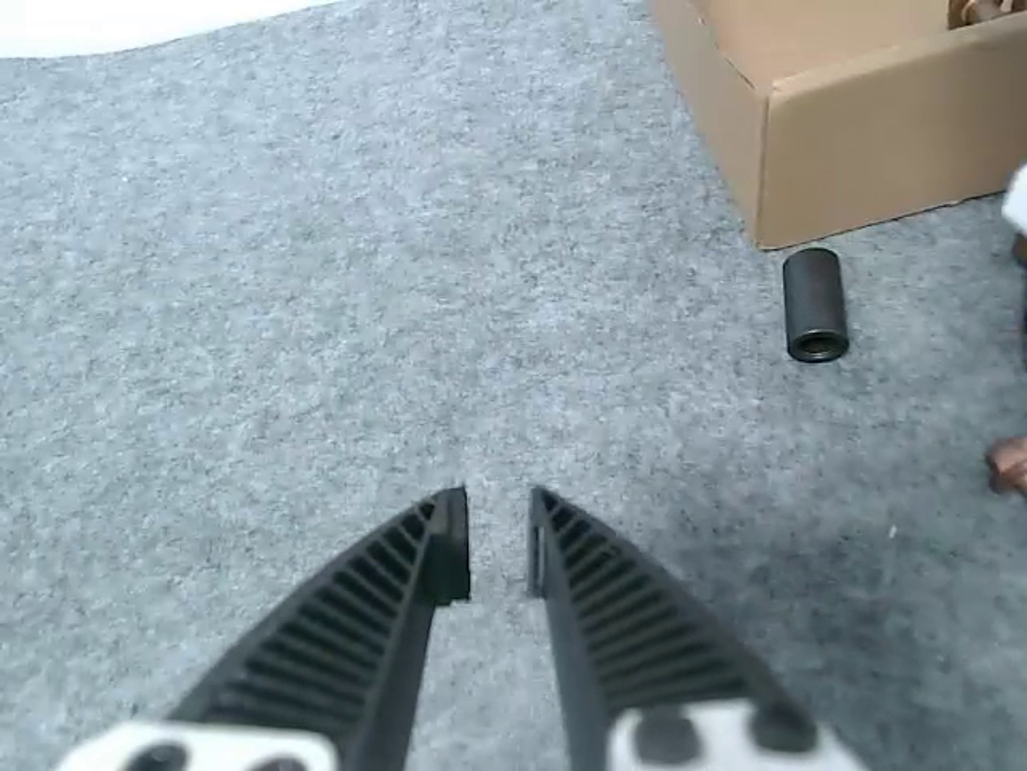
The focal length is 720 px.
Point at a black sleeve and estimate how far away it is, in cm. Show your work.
Location: (814, 304)
Edge pixels: (811, 247), (818, 361)
Span in the image = √((818 - 811)² + (361 - 247)²) = 114 px
Physical span ≈ 3.8 cm
Depth = focal length × physical span / span in the image = 720 × 3.8 / 114 = 24.0 cm
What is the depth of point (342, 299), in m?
0.304
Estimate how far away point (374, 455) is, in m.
0.257
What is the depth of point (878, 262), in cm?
25.0
